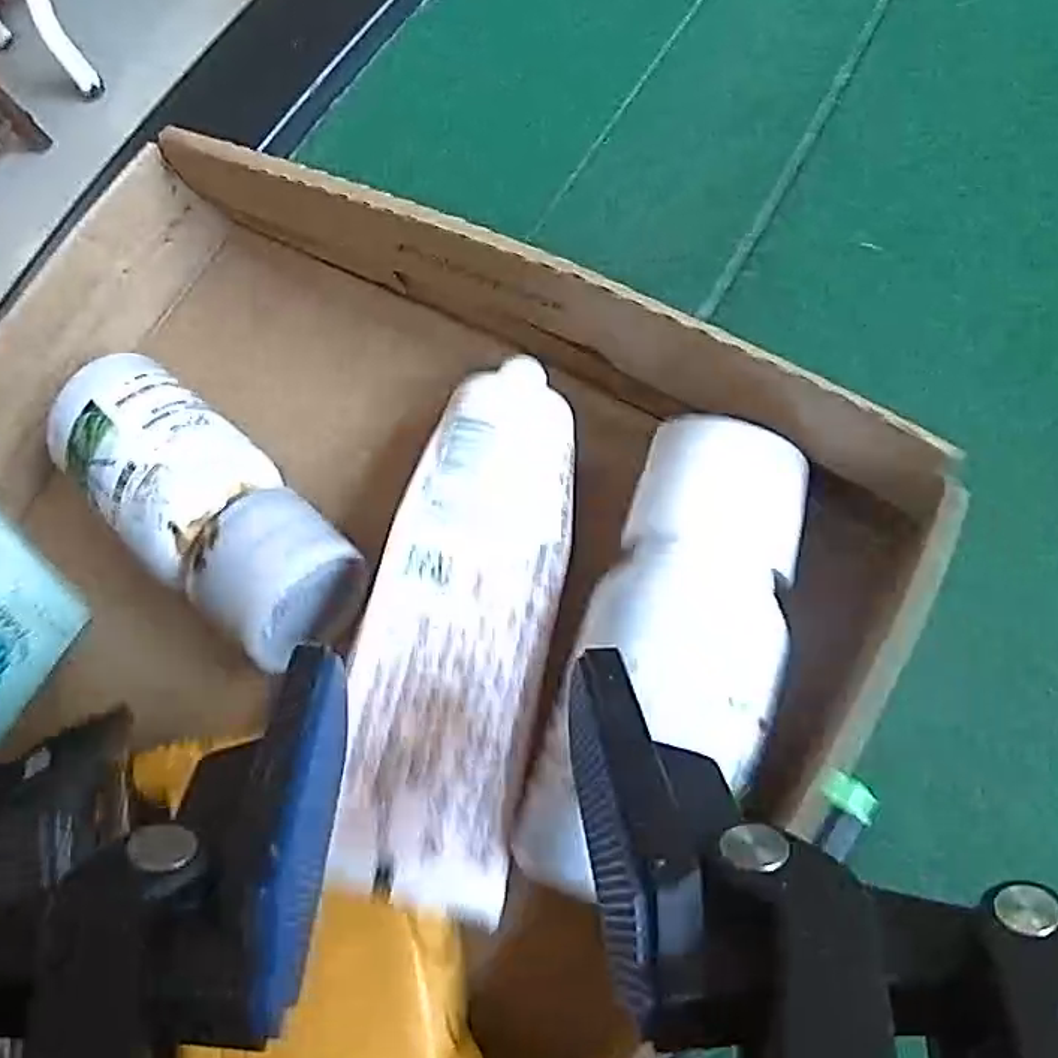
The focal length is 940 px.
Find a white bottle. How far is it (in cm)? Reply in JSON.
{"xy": [204, 509], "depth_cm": 17.6}
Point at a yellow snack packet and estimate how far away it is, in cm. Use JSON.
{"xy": [377, 1051], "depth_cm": 12.2}
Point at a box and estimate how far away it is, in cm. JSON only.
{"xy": [328, 315], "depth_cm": 22.2}
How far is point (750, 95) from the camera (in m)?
0.220
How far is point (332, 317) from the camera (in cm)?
22.1
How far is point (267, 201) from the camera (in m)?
0.215
